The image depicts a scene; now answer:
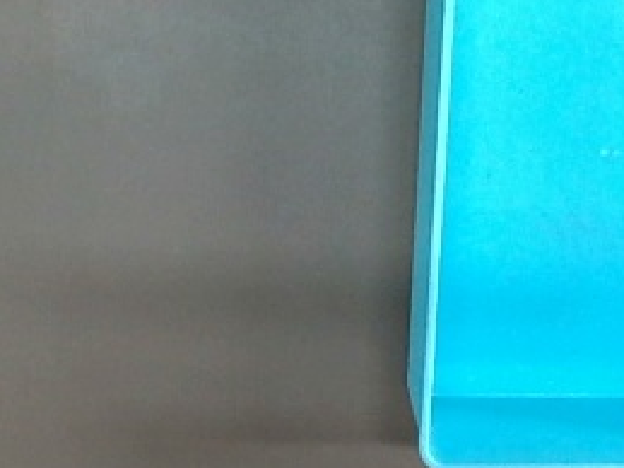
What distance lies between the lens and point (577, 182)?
0.572 meters

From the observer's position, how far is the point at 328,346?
0.576m

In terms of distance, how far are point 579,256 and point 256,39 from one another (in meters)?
0.230

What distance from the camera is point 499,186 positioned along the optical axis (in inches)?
22.44

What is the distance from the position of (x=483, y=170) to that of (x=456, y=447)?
0.550 ft

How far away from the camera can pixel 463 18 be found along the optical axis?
55.7 cm

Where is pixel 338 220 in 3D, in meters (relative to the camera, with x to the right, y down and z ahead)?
(0.015, -0.006, 0.566)

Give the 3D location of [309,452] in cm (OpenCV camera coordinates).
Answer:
(-0.2, 13.9, 58.3)

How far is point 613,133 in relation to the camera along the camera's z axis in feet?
1.870

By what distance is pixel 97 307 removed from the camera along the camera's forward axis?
1.847 feet

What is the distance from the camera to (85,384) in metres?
0.568

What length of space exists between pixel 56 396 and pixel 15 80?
19.2 centimetres

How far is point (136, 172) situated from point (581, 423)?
0.298m

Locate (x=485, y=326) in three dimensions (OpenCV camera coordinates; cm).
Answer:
(10.5, 5.8, 58.0)

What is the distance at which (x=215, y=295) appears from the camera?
567mm

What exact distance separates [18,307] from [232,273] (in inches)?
5.26

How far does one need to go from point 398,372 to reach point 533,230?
0.117m

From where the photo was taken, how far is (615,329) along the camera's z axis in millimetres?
584
